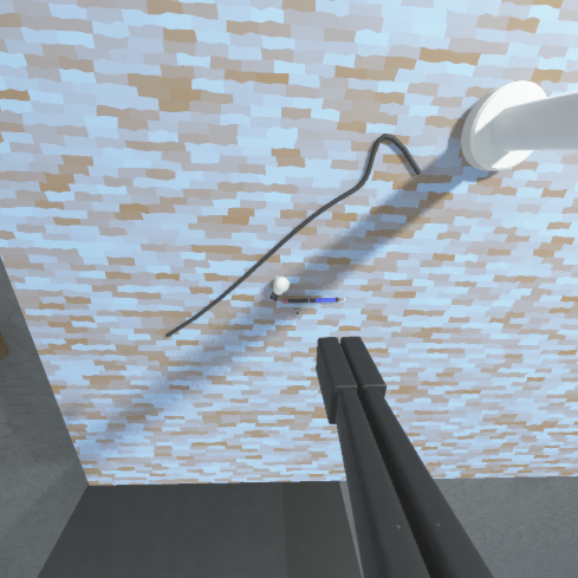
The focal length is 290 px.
**Please compare point x=177, y=524 and point x=43, y=267 and say which is nearer to the camera.**
point x=43, y=267

**Which of point x=577, y=344 and the pencil seen at x=311, y=300 is at the greater distance from the camera?**
point x=577, y=344

**How far away from the viewer does the bulb seen at x=279, y=287 sit? No need to be exact.**
about 40 centimetres

**Estimate the camera's range to point x=261, y=79. No need to be exact.**
about 33 centimetres

